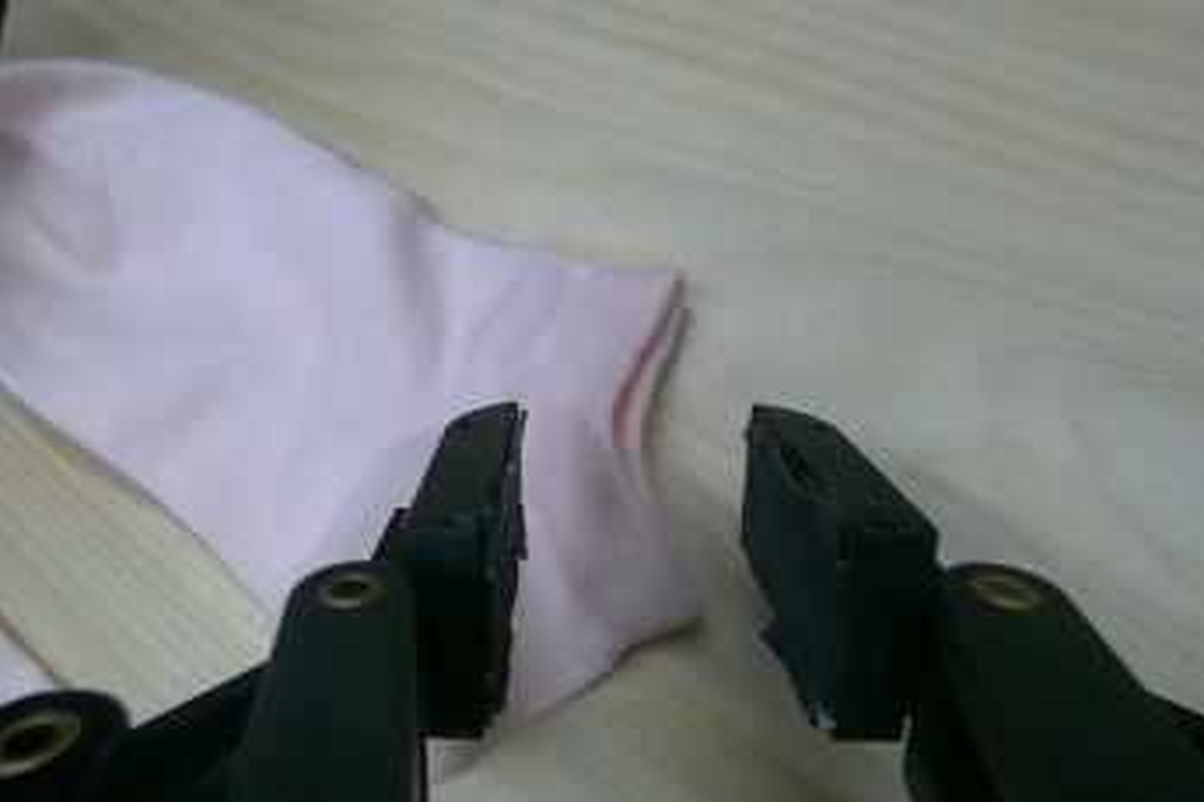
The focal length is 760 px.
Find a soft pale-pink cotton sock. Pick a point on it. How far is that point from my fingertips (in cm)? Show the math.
Where the fingertips would meet: pixel (629, 464), depth ≈ 11.2 cm
Soft pale-pink cotton sock: pixel (211, 295), depth ≈ 15.8 cm
Ahead = object depth − fingertip depth = 15.8 − 11.2 = 4.6 cm
Right of the fingertips ≈ -8.3 cm
Down from the fingertips ≈ -3.2 cm
Straight-line distance = √(ahead² + right² + down²) = √(4.6² + (-8.3)² + (-3.2)²) = 10.0 cm
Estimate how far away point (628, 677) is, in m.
0.120
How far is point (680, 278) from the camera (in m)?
0.139
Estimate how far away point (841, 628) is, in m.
0.070
